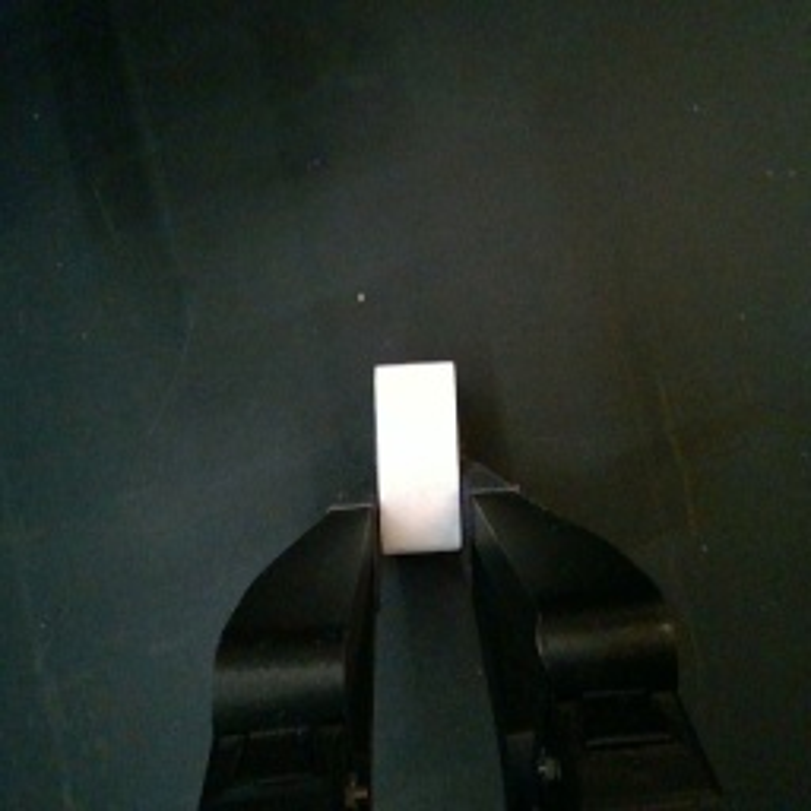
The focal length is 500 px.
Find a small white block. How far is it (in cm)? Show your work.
Position in the image: (416, 403)
Endpoints: (377, 459), (456, 456)
Apparent size = √((456 − 377)² + (459 − 456)²) = 79 px
Physical size ≈ 2.0 cm
Distance = focal length × physical size ÷ apparent size = 500 × 2.0 ÷ 79 = 12.7 cm
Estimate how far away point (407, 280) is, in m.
0.160
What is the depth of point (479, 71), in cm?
15.9
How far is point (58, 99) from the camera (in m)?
0.163
